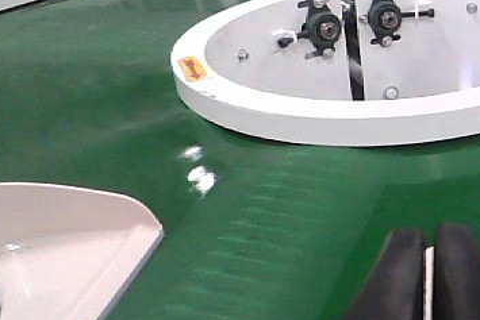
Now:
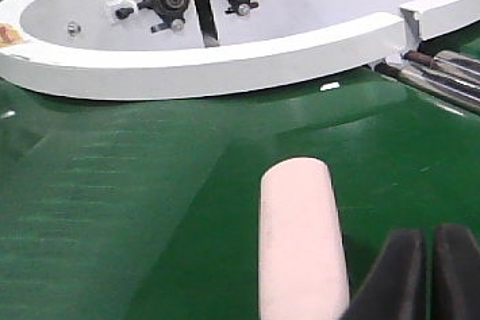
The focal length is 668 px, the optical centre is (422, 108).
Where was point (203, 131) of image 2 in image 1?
[358, 182]
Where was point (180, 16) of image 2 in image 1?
[331, 46]
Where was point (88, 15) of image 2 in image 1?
[255, 43]
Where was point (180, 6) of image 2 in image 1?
[333, 37]
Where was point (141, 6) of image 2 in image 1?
[299, 36]
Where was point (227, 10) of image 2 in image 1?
[372, 40]
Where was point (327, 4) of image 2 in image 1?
[465, 41]
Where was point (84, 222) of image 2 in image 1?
[261, 263]
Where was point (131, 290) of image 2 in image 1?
out of view
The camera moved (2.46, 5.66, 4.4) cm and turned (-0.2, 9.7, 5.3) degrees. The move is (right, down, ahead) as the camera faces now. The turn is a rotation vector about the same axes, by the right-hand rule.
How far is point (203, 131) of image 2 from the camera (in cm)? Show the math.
Match in image 1: (358, 182)
Lens distortion: small
Without the rotation = (358, 182) rotated by (0.2, -9.7, -5.3) degrees = (248, 193)
Parallax in y = 193 - 131 = 62 px
Pixels from centre = 193 - 108 = 85 px
Depth = (focal length · move down - pixels from centre · move ahead) / parallax = (668 · 5.66 - 85 · 4.4) / 62 = (3780.88 - 374) / 62 = 3406.88 / 62 = 54.9 cm
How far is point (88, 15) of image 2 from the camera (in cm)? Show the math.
Match in image 1: (255, 43)
Lens distortion: small
Without the rotation = (255, 43) rotated by (0.2, -9.7, -5.3) degrees = (122, 59)
Parallax in y = 59 - 15 = 44 px
Pixels from centre = 59 - 108 = -49 px
Depth = (focal length · move down - pixels from centre · move ahead) / parallax = (668 · 5.66 - (-49) · 4.4) / 44 = (3780.88 - (-215.6)) / 44 = 3996.48 / 44 = 90.8 cm
